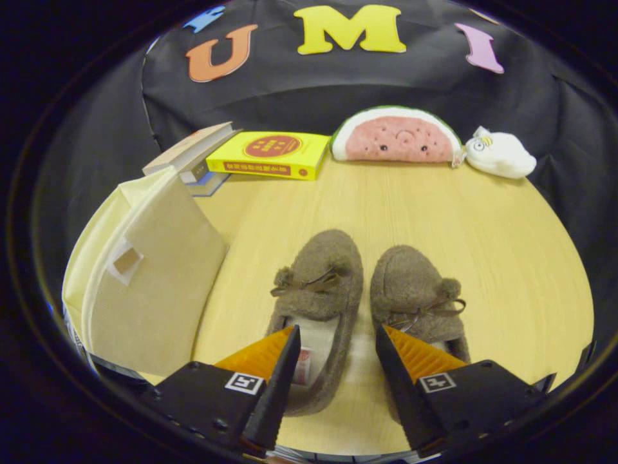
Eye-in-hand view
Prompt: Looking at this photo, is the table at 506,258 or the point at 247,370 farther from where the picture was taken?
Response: the table at 506,258

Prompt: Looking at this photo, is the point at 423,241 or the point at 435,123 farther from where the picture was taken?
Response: the point at 435,123

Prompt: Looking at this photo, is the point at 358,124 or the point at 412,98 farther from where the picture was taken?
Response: the point at 412,98

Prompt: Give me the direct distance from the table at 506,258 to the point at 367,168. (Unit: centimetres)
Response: about 34.7 centimetres

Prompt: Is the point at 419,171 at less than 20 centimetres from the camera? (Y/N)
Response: N

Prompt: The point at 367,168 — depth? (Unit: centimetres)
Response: about 42.4 centimetres

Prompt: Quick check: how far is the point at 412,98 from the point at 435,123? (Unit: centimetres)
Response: about 30.7 centimetres

